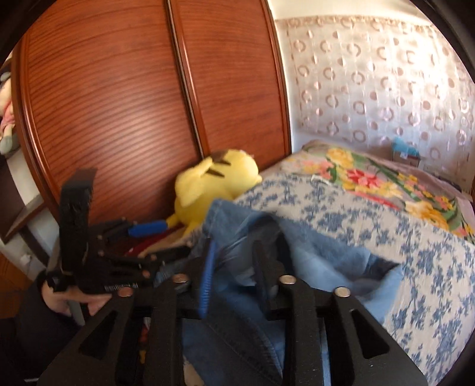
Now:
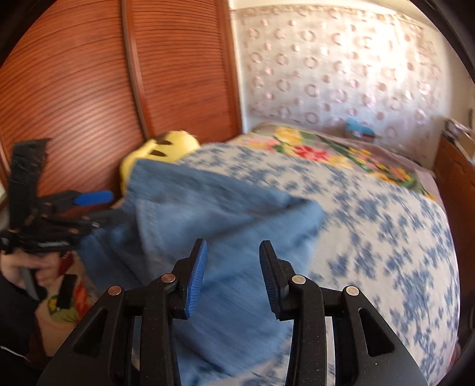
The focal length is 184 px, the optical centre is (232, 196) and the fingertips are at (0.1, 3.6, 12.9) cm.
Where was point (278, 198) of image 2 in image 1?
[364, 258]
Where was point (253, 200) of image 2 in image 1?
[342, 259]
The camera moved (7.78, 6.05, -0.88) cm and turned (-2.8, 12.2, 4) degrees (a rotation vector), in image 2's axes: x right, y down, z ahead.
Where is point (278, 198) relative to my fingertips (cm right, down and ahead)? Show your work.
Same point in image 1: (364, 258)
Lens distortion: too large to triangulate
Depth ~ 23.9 cm
Right of the camera ~ 6.2 cm
Down from the camera ~ 0.2 cm
From the fingertips = (right, down, depth) - fingertips = (6.2, 0.2, 23.9) - (0.1, 3.6, 12.9) = (6.1, -3.4, 11.0) cm
If I closed now, would that point be between the fingertips? no
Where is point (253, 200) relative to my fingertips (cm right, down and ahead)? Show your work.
Same point in image 1: (342, 259)
Lens distortion: too large to triangulate
Depth ~ 24.1 cm
Right of the camera ~ 2.9 cm
Down from the camera ~ 0.5 cm
From the fingertips = (right, down, depth) - fingertips = (2.9, 0.5, 24.1) - (0.1, 3.6, 12.9) = (2.8, -3.1, 11.2) cm
If I closed now, would that point be between the fingertips? no
